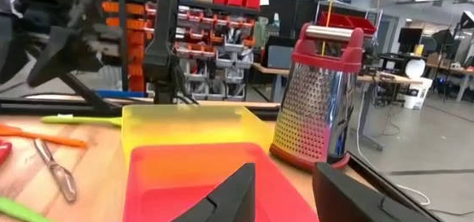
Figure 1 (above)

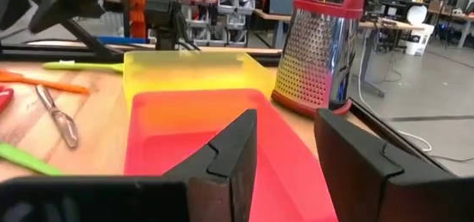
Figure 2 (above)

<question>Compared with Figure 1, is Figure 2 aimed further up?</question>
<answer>no</answer>
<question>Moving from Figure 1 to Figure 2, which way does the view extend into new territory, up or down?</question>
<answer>down</answer>
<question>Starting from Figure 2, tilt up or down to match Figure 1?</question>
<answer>up</answer>
